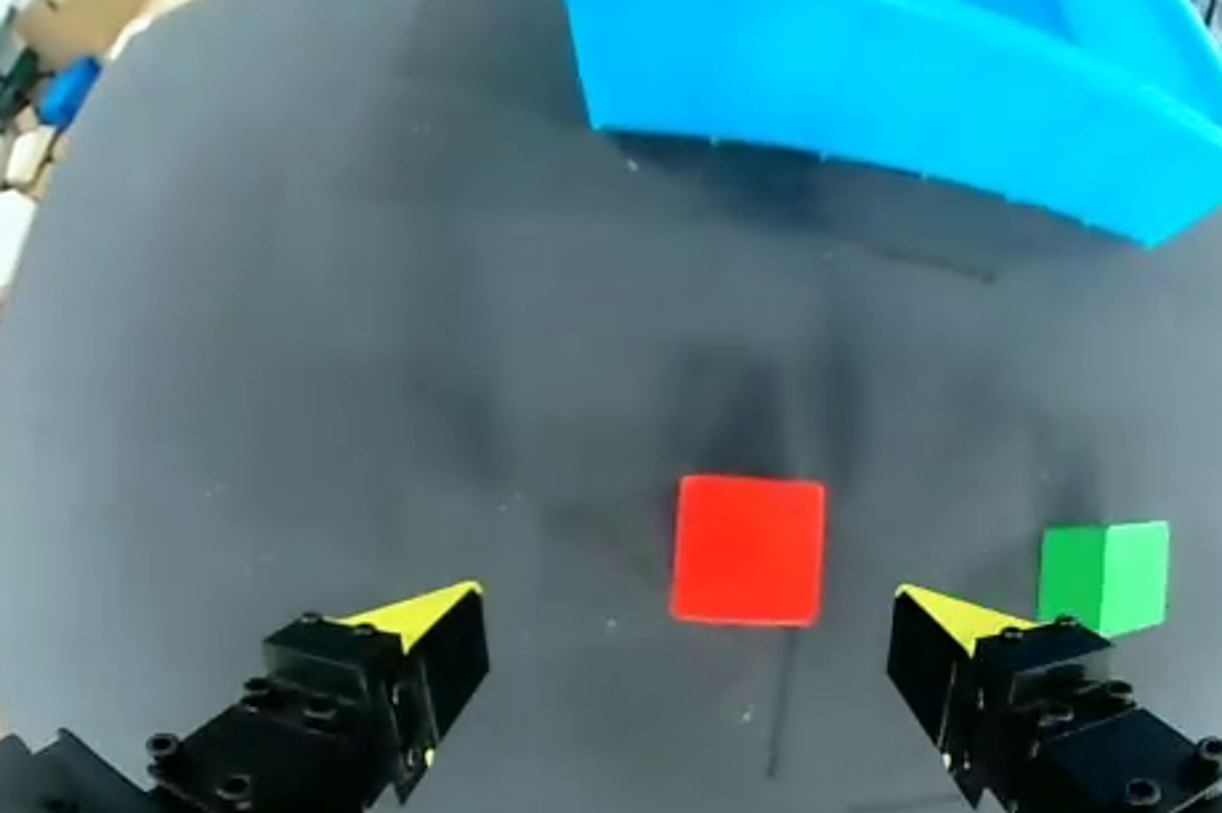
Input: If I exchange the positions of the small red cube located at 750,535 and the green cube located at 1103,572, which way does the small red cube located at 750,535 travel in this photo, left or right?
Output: right
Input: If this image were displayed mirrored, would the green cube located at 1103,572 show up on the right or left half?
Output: left
